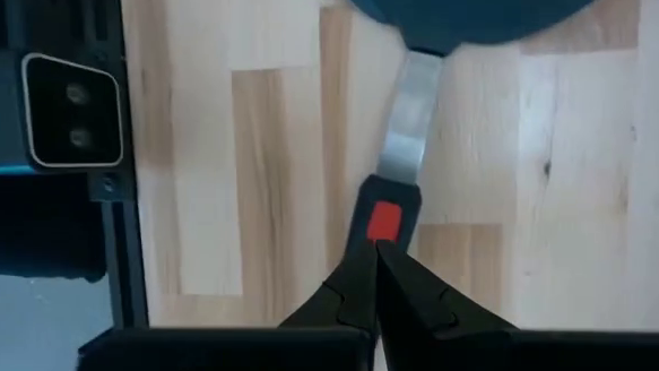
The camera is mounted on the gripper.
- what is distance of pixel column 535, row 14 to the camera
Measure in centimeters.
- 15.2 cm.
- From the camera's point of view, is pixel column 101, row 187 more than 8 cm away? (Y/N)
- Y.
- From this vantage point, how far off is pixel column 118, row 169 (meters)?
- 0.186 m.
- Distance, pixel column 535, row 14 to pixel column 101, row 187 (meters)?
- 0.218 m.
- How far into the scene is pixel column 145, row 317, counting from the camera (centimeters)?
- 19.9 cm.
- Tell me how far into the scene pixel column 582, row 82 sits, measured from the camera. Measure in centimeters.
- 15.3 cm.
